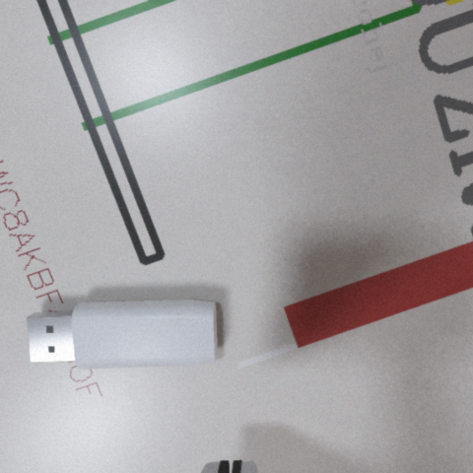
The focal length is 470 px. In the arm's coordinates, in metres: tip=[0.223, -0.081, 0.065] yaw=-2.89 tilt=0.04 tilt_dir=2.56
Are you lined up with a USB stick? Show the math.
USB stick: pixel (126, 334)
Going straight down, the gripper lands at: (237, 407)
Gap right in the picture ≈ -0.026 m
Gap up in the picture ≈ 0.025 m
Picture right, in the arm's axes = (cos(yaw), sin(yaw)) = (cos(-2.89), sin(-2.89)) = (-0.969, -0.249)
Picture up, in the arm's axes = (-sin(yaw), cos(yaw)) = (0.249, -0.969)
Move = gap right × picture right + gap up × picture up = -0.026 × (-0.969, -0.249) + 0.025 × (0.249, -0.969) = (0.031, -0.018) m
New position = tip + move = (0.223, -0.081) + (0.031, -0.018) = (0.254, -0.099) m
Distance to move = √(0.031² + (-0.018)²) = 0.036 m
Lined up (within 0.02 m)? 0.036 ≥ 0.02, so no
